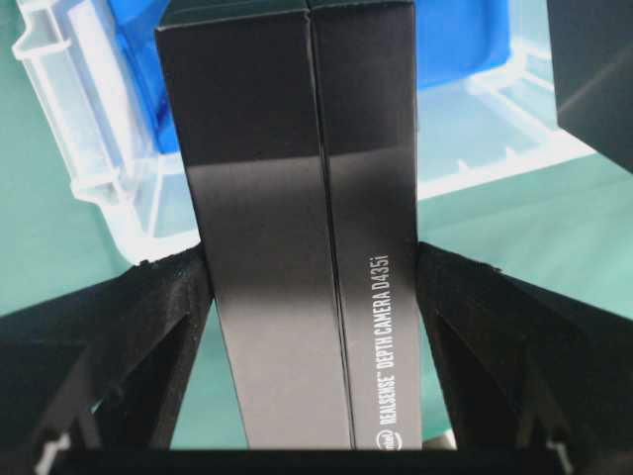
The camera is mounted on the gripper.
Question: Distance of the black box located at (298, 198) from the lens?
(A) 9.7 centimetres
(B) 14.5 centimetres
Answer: (B)

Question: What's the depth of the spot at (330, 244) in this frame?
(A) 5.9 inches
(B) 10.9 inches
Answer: (A)

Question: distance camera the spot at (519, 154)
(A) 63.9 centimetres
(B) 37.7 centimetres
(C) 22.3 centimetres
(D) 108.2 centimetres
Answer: (B)

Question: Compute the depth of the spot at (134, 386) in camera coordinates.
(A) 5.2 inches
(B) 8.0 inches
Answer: (A)

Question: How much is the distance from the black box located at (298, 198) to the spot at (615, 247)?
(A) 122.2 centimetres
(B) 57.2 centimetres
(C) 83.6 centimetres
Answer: (B)

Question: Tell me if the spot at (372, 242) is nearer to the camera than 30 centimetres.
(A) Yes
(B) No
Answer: (A)

